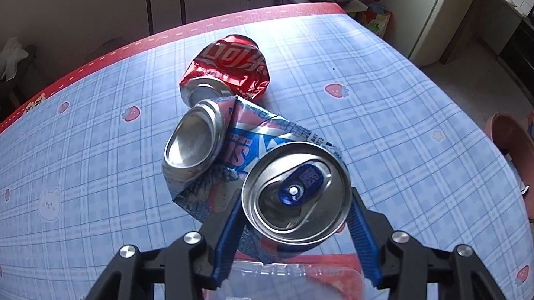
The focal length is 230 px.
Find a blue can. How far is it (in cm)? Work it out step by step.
Position in the image: (273, 174)
Opposite edges: (261, 158), (335, 231)
Size in pixels = √((335 − 261)² + (231 − 158)²) = 104 px
Actual size ≈ 5.0 cm
Distance = focal length × actual size / size in pixels = 230 × 5.0 / 104 = 11.1 cm
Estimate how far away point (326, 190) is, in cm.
10.8
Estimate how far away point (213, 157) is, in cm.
12.9
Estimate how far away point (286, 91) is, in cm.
27.8
